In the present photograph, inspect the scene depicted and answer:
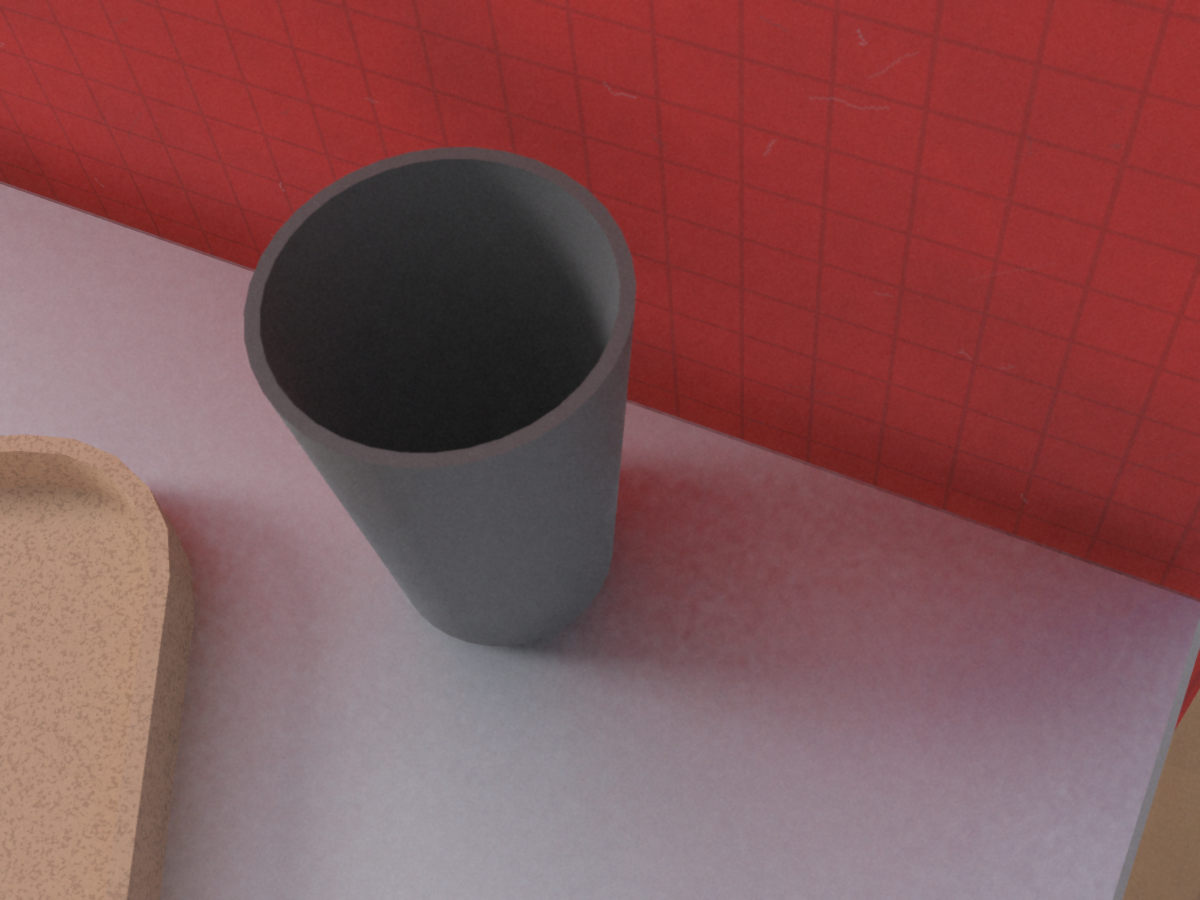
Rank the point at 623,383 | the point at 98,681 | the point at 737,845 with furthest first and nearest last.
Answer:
the point at 98,681 > the point at 737,845 > the point at 623,383

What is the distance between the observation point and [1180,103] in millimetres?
277

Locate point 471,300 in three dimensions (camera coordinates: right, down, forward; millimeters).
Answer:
(-27, -32, 353)

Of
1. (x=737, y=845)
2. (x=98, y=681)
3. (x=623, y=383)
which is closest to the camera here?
(x=623, y=383)

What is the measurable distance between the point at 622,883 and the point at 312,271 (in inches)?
5.54

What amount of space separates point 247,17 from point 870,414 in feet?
0.56

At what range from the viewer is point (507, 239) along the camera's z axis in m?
0.34

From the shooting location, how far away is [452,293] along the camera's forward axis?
35.1 cm

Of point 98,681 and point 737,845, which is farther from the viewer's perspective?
point 98,681

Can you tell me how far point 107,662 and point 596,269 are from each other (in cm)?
15.0

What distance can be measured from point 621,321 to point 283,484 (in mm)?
135

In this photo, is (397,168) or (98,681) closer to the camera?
(397,168)

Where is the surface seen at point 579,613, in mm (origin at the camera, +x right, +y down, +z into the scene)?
(-5, 37, 377)

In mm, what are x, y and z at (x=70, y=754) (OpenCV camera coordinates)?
(-117, 67, 366)

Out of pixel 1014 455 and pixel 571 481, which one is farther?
pixel 1014 455

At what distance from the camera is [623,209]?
14.60 inches

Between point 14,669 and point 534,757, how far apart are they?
0.399 ft

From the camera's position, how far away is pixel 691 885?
344mm

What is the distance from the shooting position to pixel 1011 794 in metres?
0.35

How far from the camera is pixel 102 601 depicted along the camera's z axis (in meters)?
0.39

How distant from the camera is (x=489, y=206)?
330 mm

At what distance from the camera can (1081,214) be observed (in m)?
0.31

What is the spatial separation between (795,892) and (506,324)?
13.4cm
